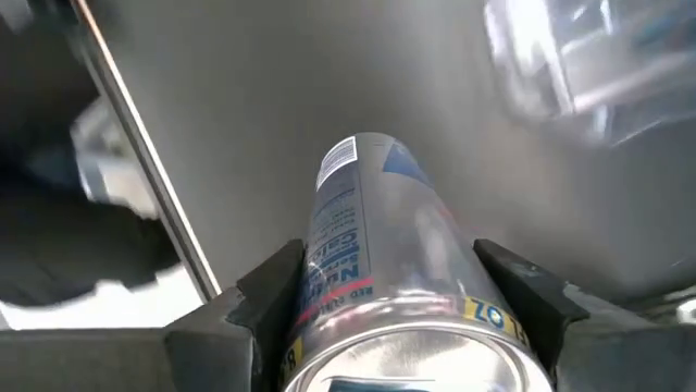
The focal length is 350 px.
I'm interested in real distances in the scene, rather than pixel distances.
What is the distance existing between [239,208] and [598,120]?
1.025ft

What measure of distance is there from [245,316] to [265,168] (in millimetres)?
265

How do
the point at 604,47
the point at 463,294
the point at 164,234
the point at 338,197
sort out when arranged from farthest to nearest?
the point at 164,234, the point at 604,47, the point at 338,197, the point at 463,294

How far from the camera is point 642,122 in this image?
0.28m

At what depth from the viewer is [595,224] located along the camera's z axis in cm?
29.6

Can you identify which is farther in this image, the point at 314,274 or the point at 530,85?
the point at 530,85

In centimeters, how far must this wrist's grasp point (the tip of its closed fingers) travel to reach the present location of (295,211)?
22.2

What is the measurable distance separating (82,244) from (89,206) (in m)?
0.04

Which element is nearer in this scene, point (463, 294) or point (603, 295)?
point (463, 294)

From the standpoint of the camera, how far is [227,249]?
0.34 m

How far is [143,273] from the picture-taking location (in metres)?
0.36

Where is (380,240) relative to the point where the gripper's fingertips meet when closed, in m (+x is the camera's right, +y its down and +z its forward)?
(-0.003, -0.008, -0.023)

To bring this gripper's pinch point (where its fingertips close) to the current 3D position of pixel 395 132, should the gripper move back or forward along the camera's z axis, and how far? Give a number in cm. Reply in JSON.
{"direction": "forward", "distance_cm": 18.9}

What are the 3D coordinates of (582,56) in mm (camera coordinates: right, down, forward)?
(180, -109, 270)

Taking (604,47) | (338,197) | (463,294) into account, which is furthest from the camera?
(604,47)

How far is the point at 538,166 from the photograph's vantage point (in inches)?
11.48

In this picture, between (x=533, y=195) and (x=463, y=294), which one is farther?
(x=533, y=195)

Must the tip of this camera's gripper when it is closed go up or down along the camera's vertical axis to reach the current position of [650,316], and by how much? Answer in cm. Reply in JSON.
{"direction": "down", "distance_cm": 7.1}

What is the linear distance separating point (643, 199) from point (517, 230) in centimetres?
10.2

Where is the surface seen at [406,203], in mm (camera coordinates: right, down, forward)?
(16, 2, 102)

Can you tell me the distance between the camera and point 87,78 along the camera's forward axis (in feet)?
1.05

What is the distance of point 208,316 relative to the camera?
62mm

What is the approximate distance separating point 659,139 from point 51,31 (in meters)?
0.52

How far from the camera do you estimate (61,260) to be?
37.1 centimetres

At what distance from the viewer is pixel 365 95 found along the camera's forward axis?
0.29 metres

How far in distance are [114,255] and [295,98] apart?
25.1 centimetres

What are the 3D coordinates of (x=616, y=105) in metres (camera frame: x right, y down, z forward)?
(0.209, -0.073, 0.274)
